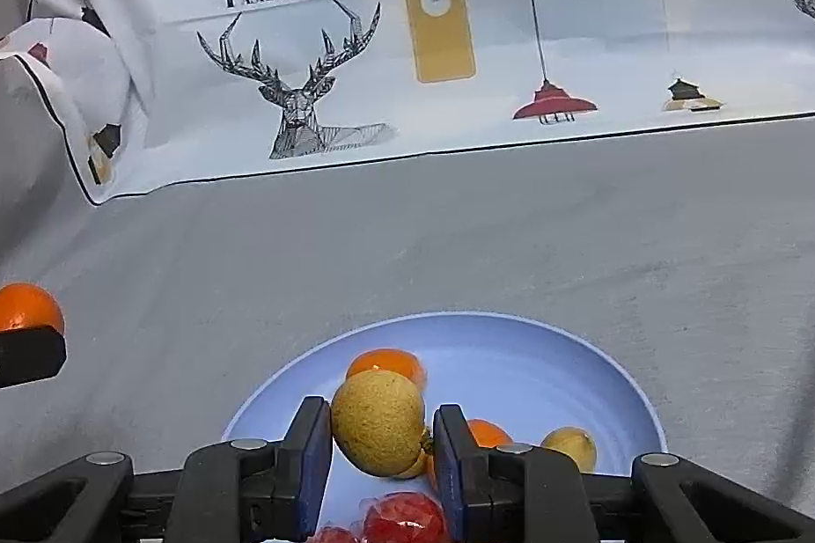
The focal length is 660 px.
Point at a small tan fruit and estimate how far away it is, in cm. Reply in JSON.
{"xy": [378, 409], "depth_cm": 13.6}
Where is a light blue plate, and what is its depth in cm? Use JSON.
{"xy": [519, 373], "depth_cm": 32.8}
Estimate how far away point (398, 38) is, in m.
0.656
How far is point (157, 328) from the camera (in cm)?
42.5
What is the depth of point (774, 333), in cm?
32.2
